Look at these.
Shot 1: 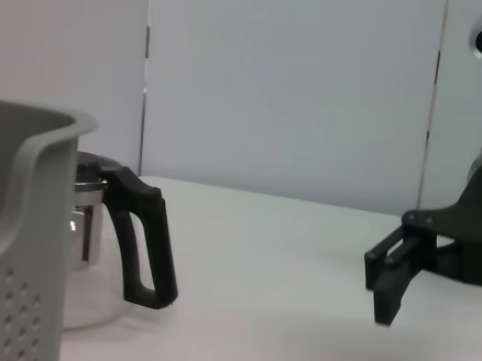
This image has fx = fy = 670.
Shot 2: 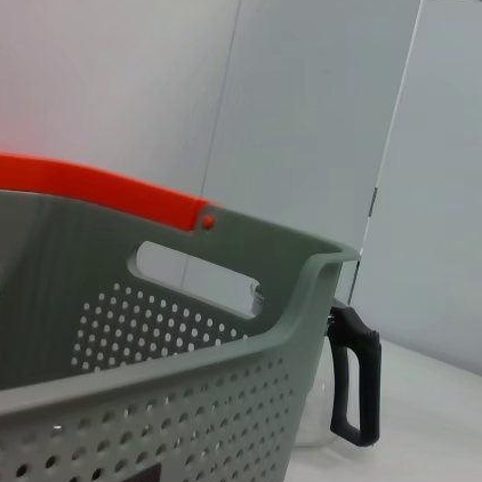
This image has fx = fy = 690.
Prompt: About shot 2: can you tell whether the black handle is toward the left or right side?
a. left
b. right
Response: b

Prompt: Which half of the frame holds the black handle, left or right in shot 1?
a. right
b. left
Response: b

